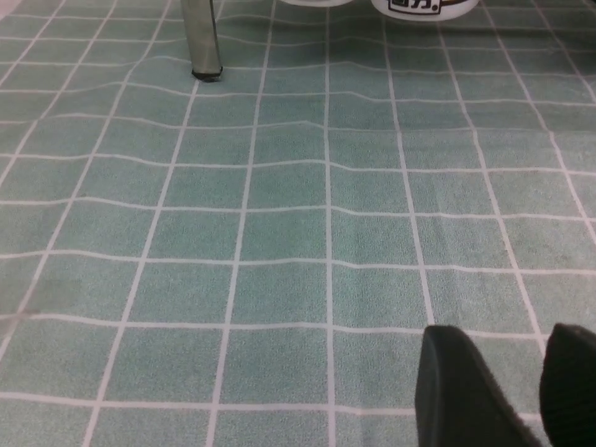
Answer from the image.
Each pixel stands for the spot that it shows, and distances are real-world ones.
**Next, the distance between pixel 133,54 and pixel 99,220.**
approx 21.3 cm

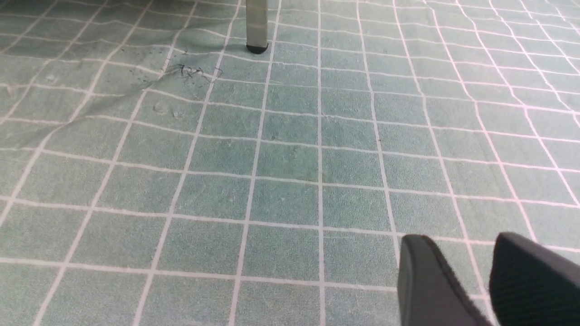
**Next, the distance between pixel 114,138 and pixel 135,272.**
approx 11.7 cm

